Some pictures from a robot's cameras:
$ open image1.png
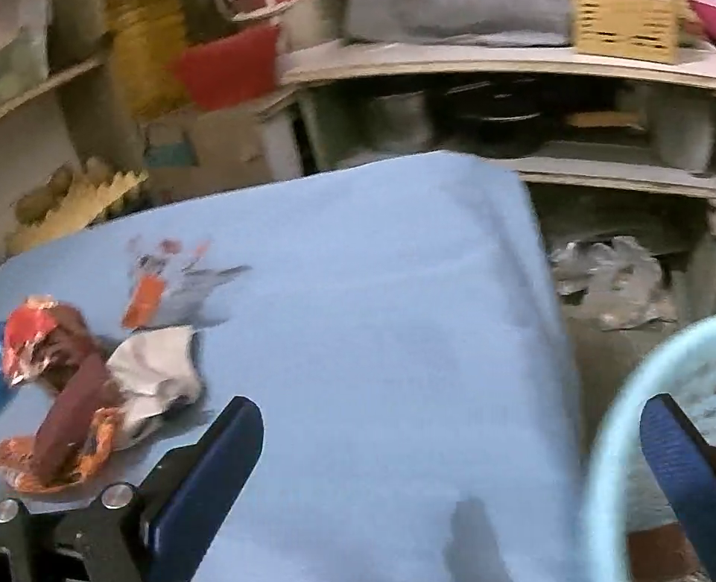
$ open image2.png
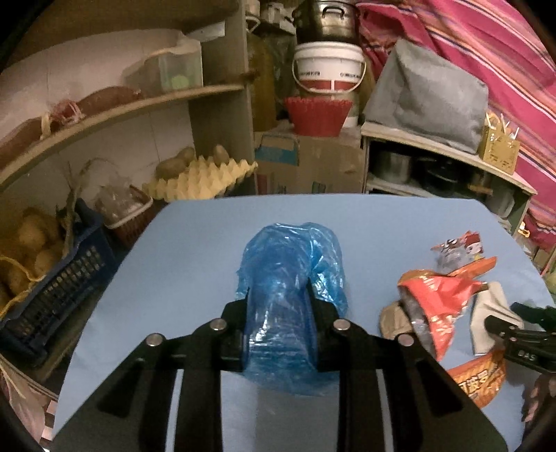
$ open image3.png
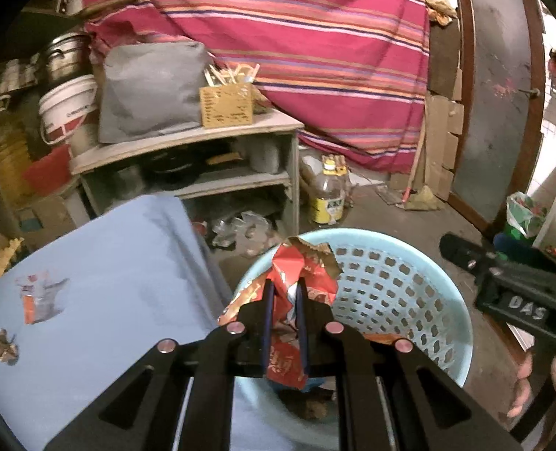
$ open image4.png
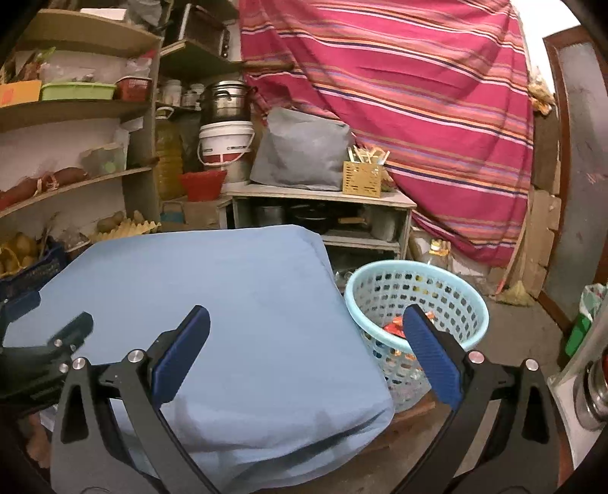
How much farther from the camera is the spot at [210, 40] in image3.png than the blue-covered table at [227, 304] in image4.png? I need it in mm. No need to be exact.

316 mm.

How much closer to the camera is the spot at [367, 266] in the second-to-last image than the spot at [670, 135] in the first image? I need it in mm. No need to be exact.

296 mm.

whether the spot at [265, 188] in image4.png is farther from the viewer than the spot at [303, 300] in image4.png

Yes.

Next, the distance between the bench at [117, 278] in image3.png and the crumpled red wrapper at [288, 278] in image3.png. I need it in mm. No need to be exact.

Around 262 mm.

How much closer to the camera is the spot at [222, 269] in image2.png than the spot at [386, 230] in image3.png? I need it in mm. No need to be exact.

842 mm.

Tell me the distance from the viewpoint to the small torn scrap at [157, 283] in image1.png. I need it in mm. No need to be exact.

Around 297 mm.

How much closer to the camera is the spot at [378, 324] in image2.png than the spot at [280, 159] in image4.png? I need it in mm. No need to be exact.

833 mm.

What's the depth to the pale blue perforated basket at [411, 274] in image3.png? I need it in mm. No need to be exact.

Around 254 mm.

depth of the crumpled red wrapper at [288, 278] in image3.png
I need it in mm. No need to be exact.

Around 113 mm.

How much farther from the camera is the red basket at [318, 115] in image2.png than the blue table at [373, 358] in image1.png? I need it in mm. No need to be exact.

317 mm.

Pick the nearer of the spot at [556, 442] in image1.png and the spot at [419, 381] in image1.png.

The spot at [556, 442] in image1.png.

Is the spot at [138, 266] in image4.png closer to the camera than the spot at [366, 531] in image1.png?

No.

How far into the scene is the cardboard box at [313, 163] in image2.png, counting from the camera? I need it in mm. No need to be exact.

Around 618 mm.

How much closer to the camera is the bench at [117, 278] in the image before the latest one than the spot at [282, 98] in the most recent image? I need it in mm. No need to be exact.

903 mm.

